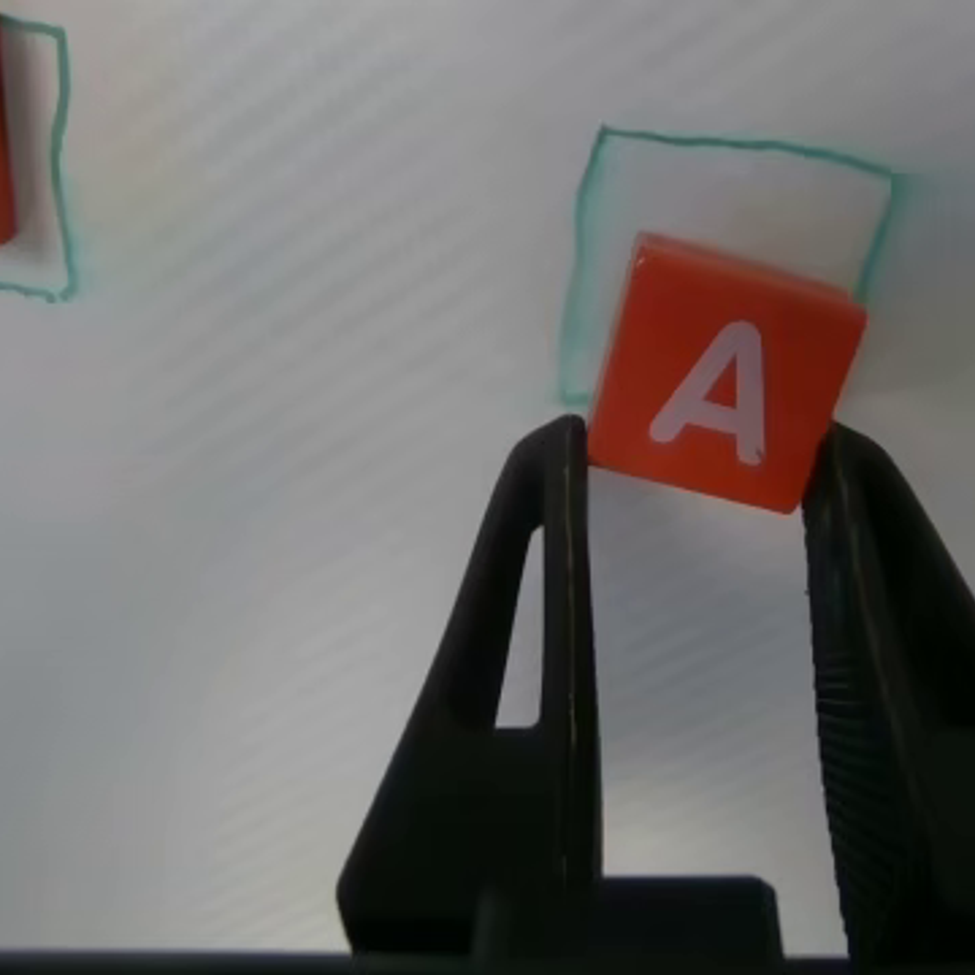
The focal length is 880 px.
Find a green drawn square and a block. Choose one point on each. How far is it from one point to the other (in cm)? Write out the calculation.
Green drawn square: pixel (572, 329), depth ≈ 12.9 cm
Block: pixel (735, 337), depth ≈ 10.9 cm
Offset in the image plane ≈ 2.2 cm
Depth offset = 12.9 − 10.9 = 2.0 cm
Straight-line distance = √(offset in the image plane² + depth offset²) = √(2.2² + 2.0²) = 3.0 cm
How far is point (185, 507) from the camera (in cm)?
14.0
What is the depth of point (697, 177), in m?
0.120
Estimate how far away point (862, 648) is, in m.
0.088
